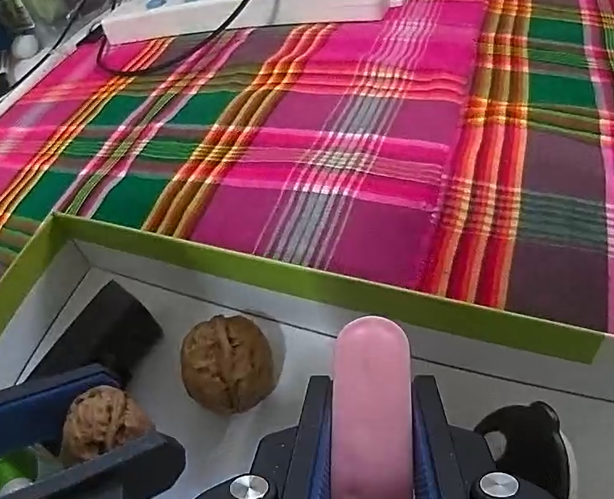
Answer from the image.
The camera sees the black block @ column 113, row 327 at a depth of 6.0 inches.
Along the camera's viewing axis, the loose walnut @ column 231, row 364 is 5.4 inches out.
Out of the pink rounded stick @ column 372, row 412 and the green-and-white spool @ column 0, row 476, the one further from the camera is the green-and-white spool.
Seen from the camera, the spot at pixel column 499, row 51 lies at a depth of 10.1 inches.
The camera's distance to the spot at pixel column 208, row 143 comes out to 9.8 inches.
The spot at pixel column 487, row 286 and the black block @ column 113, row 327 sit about 5.0 inches from each other.
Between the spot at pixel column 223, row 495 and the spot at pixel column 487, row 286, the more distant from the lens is the spot at pixel column 487, row 286.
